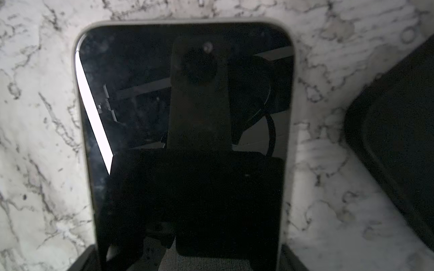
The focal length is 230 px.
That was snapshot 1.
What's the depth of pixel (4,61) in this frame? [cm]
7.9

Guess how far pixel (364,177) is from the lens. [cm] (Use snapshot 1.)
9.6

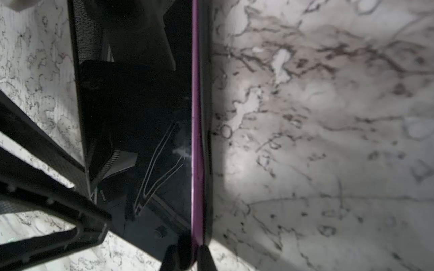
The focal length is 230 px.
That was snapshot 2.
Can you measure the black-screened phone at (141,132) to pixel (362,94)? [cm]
8.0

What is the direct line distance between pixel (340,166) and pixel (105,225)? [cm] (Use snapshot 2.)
10.2

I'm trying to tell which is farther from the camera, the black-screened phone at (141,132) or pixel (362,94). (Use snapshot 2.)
black-screened phone at (141,132)

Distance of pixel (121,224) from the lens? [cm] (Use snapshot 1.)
9.3

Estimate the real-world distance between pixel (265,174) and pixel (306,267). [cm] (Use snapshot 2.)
3.6

